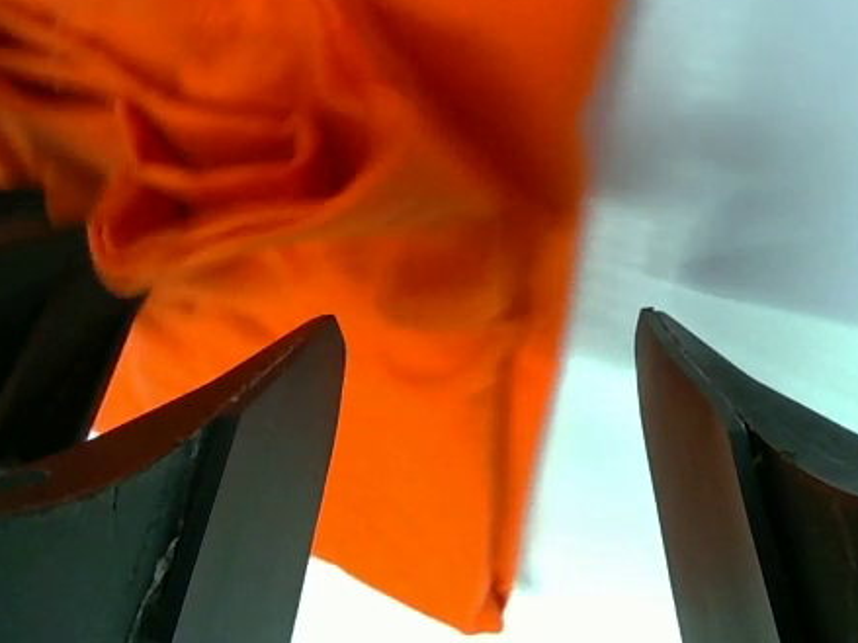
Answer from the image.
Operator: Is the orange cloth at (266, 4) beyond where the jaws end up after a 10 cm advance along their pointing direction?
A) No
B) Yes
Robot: A
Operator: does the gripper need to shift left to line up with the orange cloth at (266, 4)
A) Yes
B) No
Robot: A
